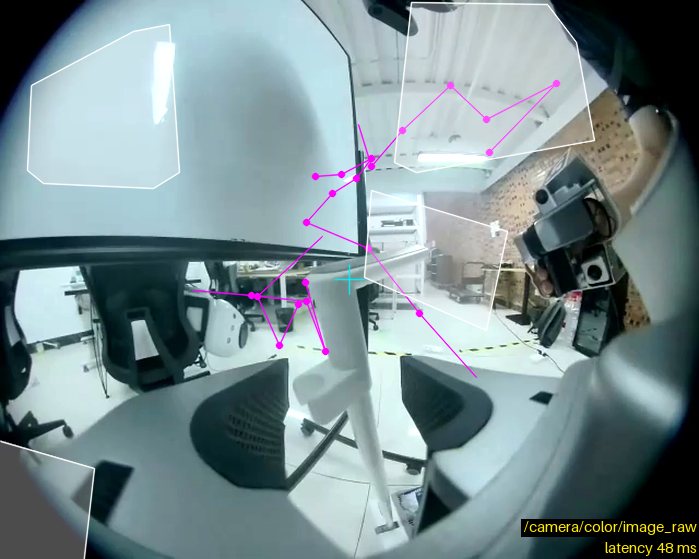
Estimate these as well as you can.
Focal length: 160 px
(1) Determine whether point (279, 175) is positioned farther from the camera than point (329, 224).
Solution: No
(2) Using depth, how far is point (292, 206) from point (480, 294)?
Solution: 385.5cm
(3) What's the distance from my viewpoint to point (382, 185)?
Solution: 336.8cm
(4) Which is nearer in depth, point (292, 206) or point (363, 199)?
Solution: Point (292, 206)
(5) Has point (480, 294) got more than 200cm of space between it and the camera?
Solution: Yes
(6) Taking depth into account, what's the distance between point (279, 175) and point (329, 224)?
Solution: 13.1cm
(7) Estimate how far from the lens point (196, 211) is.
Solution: 11.5cm
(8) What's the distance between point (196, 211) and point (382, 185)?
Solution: 391.0cm
